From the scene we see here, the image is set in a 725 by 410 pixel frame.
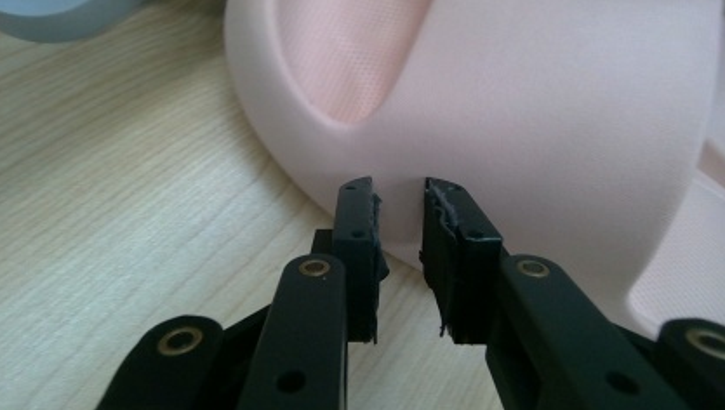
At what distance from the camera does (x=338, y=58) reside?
0.405 feet

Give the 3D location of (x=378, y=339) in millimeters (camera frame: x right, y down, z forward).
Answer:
(5, 46, 130)

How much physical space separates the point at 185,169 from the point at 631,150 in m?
0.126

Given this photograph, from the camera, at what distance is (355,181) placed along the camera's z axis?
9.9cm

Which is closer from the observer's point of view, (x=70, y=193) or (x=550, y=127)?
(x=550, y=127)

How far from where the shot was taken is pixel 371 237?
0.078 meters

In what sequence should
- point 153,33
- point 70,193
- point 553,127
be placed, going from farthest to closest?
point 153,33 > point 70,193 > point 553,127

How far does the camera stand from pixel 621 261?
3.62 inches

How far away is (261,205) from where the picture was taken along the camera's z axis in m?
0.131

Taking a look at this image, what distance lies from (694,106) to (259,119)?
10.8 cm

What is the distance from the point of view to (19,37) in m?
0.122

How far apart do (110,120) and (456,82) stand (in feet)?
0.366

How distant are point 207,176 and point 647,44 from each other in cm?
12.5

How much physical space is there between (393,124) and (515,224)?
0.040 meters

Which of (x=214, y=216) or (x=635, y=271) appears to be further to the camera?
(x=214, y=216)

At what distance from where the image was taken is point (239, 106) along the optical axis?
5.44 inches

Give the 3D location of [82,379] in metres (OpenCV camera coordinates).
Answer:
(-0.077, 0.048, 0.103)

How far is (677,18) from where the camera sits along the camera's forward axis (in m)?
0.078

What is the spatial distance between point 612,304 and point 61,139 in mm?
171

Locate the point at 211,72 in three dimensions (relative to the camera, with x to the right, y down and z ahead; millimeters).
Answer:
(-56, -49, 139)

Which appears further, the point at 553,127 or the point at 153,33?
the point at 153,33

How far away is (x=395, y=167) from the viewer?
0.329 ft

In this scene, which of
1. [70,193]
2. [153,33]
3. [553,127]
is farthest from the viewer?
[153,33]
